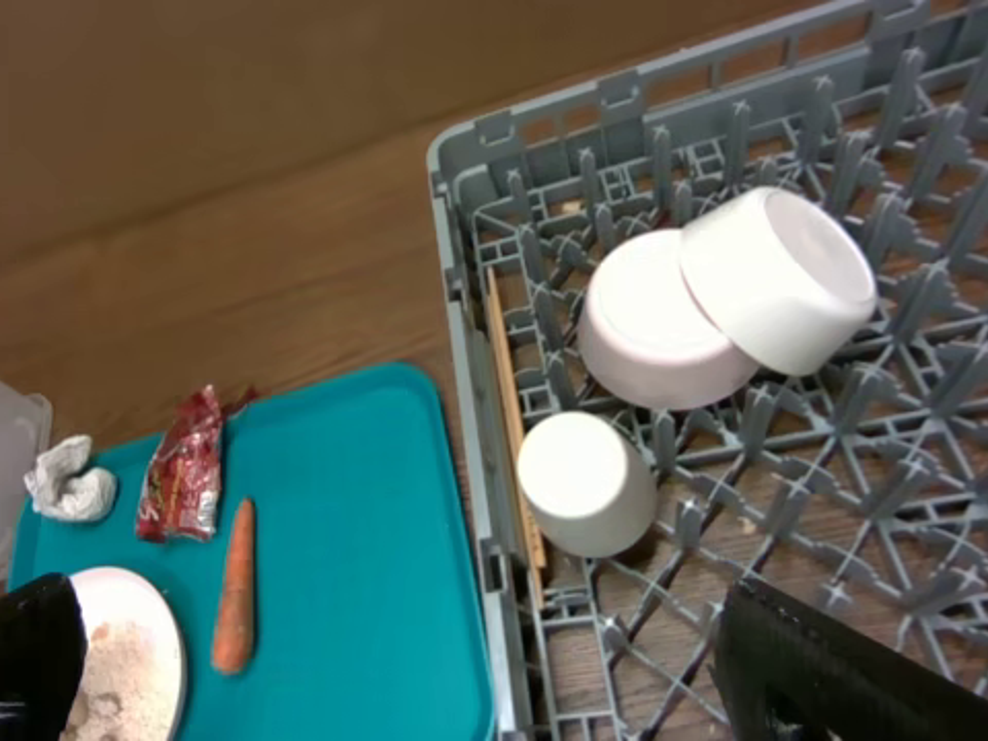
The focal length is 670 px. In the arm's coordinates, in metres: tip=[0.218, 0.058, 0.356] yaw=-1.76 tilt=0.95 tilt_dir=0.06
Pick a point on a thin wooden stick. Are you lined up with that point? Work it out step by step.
Thin wooden stick: pixel (511, 404)
Where the gripper would land if it went straight down: (598, 692)
Gap right in the image ≈ -0.038 m
Gap up in the image ≈ 0.191 m
Image right, in the arm's axes = (cos(yaw), sin(yaw)) = (cos(-1.76), sin(-1.76)) = (-0.188, -0.982)
Image up, in the arm's axes = (-sin(yaw), cos(yaw)) = (0.982, -0.188)
Move = gap right × image right + gap up × image up = -0.038 × (-0.188, -0.982) + 0.191 × (0.982, -0.188) = (0.195, 0.001) m
Target = tip + move = (0.218, 0.058) + (0.195, 0.001) = (0.413, 0.059) m
Length of the move = √(0.195² + 0.001²) = 0.195 m
Lined up (within 0.02 m)? 0.195 ≥ 0.02, so no
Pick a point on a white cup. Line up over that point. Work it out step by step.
White cup: pixel (583, 474)
Where the gripper would land if it went straight down: (598, 692)
Gap right in the image ≈ 0.014 m (as if seen from straight overhead; perspective puts the point's pixel left of the landing spot)
Gap up in the image ≈ 0.097 m
Image right, in the arm's axes = (cos(yaw), sin(yaw)) = (cos(-1.76), sin(-1.76)) = (-0.188, -0.982)
Image up, in the arm's axes = (-sin(yaw), cos(yaw)) = (0.982, -0.188)
Move = gap right × image right + gap up × image up = 0.014 × (-0.188, -0.982) + 0.097 × (0.982, -0.188) = (0.093, -0.032) m
Target = tip + move = (0.218, 0.058) + (0.093, -0.032) = (0.311, 0.026) m
Length of the move = √(0.093² + (-0.032)²) = 0.098 m
Lined up already (within 0.02 m)? 0.098 ≥ 0.02, so no
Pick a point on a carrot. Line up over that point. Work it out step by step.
Carrot: pixel (231, 647)
Where the gripper would land if it went straight down: (598, 692)
Gap right in the image ≈ -0.245 m
Gap up in the image ≈ 0.029 m
Image right, in the arm's axes = (cos(yaw), sin(yaw)) = (cos(-1.76), sin(-1.76)) = (-0.188, -0.982)
Image up, in the arm's axes = (-sin(yaw), cos(yaw)) = (0.982, -0.188)
Move = gap right × image right + gap up × image up = -0.245 × (-0.188, -0.982) + 0.029 × (0.982, -0.188) = (0.075, 0.235) m
Target = tip + move = (0.218, 0.058) + (0.075, 0.235) = (0.293, 0.293) m
Length of the move = √(0.075² + 0.235²) = 0.247 m
Lined up already (within 0.02 m)? 0.247 ≥ 0.02, so no
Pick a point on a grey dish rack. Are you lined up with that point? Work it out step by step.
Grey dish rack: pixel (867, 474)
Where the gripper would land if it went straight down: (598, 692)
Gap right in the image ≈ 0.172 m
Gap up in the image ≈ 0.117 m
Image right, in the arm's axes = (cos(yaw), sin(yaw)) = (cos(-1.76), sin(-1.76)) = (-0.188, -0.982)
Image up, in the arm's axes = (-sin(yaw), cos(yaw)) = (0.982, -0.188)
Move = gap right × image right + gap up × image up = 0.172 × (-0.188, -0.982) + 0.117 × (0.982, -0.188) = (0.083, -0.191) m
Target = tip + move = (0.218, 0.058) + (0.083, -0.191) = (0.301, -0.133) m
Length of the move = √(0.083² + (-0.191)²) = 0.208 m
Lined up (within 0.02 m)? 0.208 ≥ 0.02, so no
